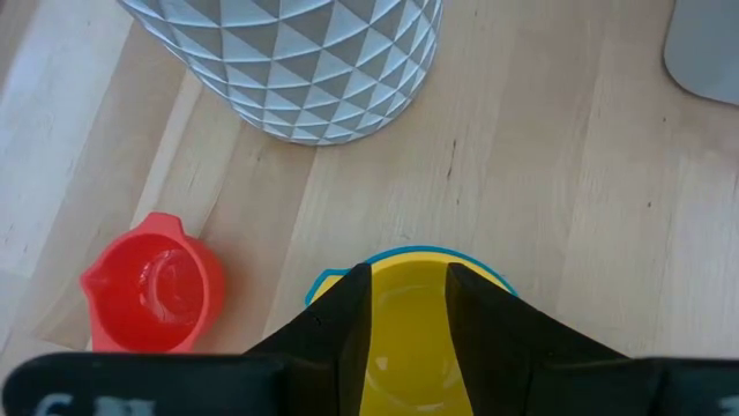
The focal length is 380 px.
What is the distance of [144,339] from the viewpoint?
18.3cm

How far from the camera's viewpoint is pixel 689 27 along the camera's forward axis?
20.3cm

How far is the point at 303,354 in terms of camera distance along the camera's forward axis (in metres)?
0.058

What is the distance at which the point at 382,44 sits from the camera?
5.38 inches

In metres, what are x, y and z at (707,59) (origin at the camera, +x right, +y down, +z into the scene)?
(0.178, -0.081, 0.197)

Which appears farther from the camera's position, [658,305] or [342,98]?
[658,305]

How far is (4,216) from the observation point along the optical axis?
0.224m

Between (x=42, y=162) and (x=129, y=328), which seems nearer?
(x=129, y=328)

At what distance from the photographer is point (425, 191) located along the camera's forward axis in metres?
0.206

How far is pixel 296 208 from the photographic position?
208 mm

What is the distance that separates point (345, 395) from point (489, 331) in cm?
3.1

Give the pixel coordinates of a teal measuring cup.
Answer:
[430,249]

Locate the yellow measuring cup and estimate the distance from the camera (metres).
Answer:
[407,346], 0.169 metres

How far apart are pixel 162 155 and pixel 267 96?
11.2 cm

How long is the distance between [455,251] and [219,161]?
14.3cm

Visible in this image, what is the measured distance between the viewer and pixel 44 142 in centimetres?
23.2

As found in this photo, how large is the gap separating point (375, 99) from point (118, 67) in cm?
18.5

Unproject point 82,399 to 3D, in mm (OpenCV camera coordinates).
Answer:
(-29, 19, 37)

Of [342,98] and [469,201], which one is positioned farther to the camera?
[469,201]
